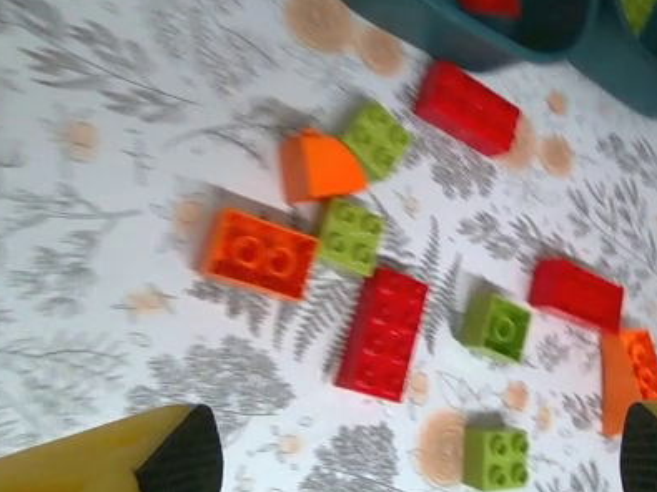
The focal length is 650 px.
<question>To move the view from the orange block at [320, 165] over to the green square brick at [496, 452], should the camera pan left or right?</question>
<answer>right</answer>
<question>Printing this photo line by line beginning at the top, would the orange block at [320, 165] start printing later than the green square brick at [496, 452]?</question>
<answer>no</answer>
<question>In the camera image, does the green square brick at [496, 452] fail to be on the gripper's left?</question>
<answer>yes</answer>
